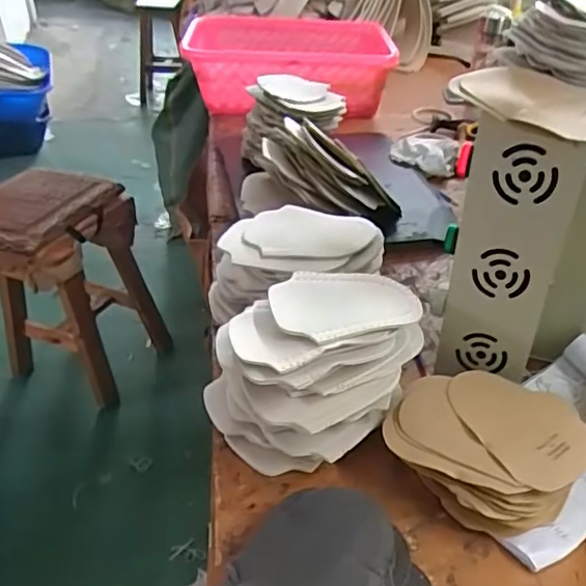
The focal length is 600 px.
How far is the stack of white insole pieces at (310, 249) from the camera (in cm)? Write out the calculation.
Edge pixels: (208, 295), (382, 235)
Actual span ≈ 20.1 cm
Span in the image = √((382 - 208)² + (295 - 235)²) = 184 px
Depth = focal length × actual span / span in the image = 600 × 20.1 / 184 = 65.5 cm
